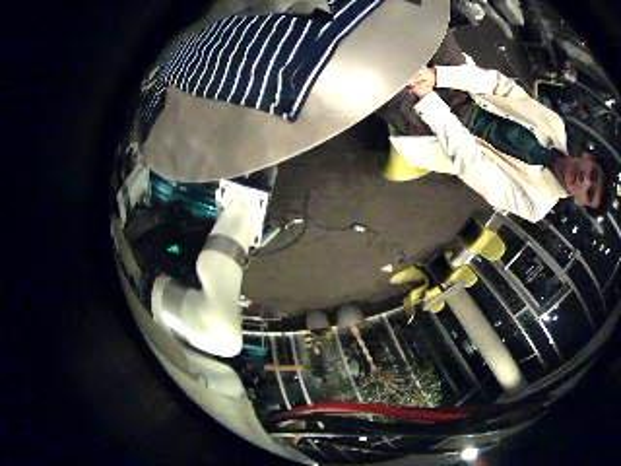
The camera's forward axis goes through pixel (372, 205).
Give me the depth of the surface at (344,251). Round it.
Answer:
~1.6 m
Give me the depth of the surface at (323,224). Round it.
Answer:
~1.3 m
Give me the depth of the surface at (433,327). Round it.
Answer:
~3.2 m
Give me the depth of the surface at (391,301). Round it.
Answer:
~3.2 m
